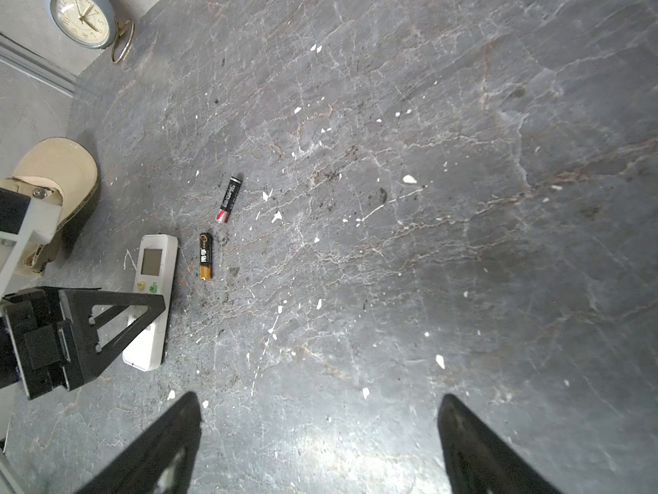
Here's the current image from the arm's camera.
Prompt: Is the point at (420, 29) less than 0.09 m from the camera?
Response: No

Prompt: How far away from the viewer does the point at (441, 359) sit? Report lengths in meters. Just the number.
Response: 0.159

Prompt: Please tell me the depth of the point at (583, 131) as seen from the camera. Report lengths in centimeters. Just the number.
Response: 14.4

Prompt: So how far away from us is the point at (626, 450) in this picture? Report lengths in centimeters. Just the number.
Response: 12.0

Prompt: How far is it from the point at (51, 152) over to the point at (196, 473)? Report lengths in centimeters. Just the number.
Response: 53.0

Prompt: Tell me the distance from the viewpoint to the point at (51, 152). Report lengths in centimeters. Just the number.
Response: 44.9

